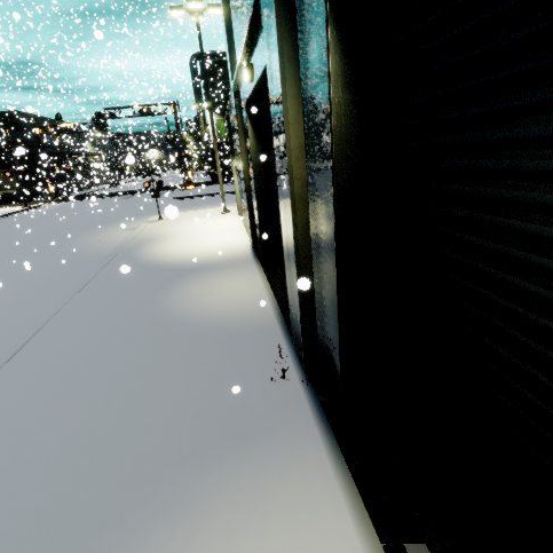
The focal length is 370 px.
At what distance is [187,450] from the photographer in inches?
160

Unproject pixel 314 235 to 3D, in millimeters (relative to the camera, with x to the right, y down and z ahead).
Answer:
(450, -486, 4390)

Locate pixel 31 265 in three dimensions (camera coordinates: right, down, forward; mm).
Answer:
(-9800, -433, 14811)

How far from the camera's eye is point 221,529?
3.11m

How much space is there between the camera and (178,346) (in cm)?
643

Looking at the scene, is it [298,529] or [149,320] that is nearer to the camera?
[298,529]

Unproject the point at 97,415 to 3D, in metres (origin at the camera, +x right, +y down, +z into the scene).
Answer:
(-2.36, 1.84, 4.81)

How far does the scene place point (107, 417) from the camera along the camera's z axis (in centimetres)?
474

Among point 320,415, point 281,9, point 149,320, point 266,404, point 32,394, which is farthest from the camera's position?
point 149,320

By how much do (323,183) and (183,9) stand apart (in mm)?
19378

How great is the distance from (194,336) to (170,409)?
2.08m

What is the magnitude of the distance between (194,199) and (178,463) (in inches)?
1236

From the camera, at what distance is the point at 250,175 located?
12.0m

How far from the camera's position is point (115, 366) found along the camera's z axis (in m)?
5.97

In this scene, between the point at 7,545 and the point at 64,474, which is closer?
the point at 7,545

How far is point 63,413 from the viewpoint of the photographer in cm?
492

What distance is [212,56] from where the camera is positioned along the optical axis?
1941 inches

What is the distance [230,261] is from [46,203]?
133ft

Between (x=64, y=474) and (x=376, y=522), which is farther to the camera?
(x=64, y=474)

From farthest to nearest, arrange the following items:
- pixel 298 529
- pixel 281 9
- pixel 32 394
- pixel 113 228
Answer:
1. pixel 113 228
2. pixel 32 394
3. pixel 281 9
4. pixel 298 529

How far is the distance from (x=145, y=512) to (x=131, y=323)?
4.75 m

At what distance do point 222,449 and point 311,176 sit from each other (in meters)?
3.18

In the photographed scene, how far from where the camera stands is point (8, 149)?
4828cm
